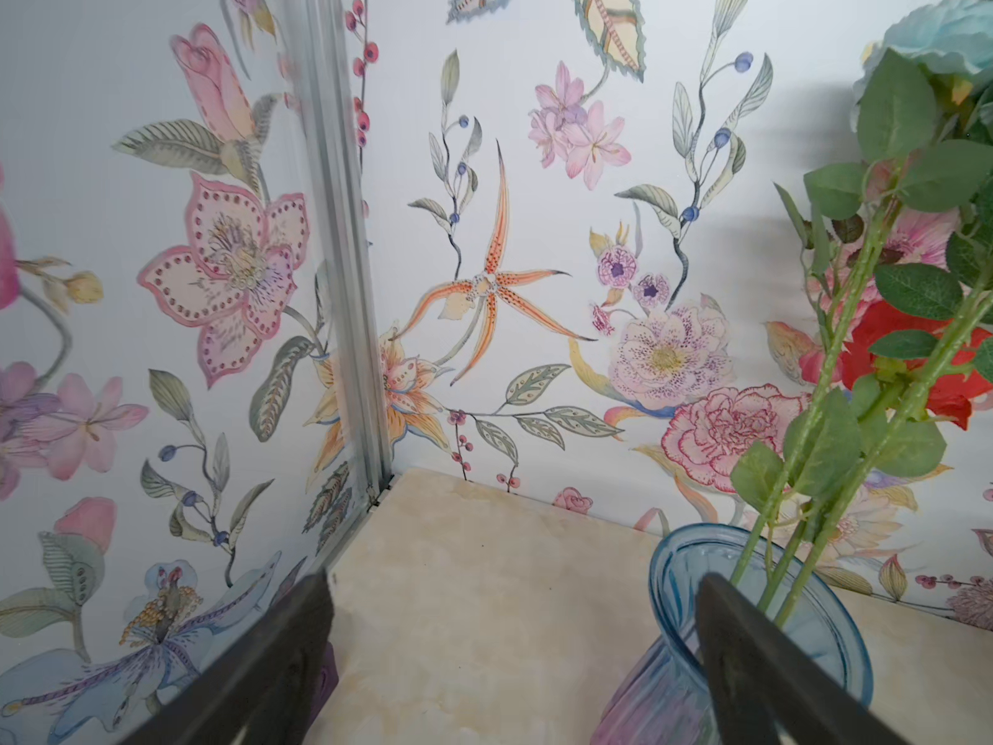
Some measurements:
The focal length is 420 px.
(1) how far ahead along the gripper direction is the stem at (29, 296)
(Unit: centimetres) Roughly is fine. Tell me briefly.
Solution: Depth-wise, along the approach, the stem at (29, 296) lies in front of the fingers by 18cm.
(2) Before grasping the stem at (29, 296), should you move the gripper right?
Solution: no
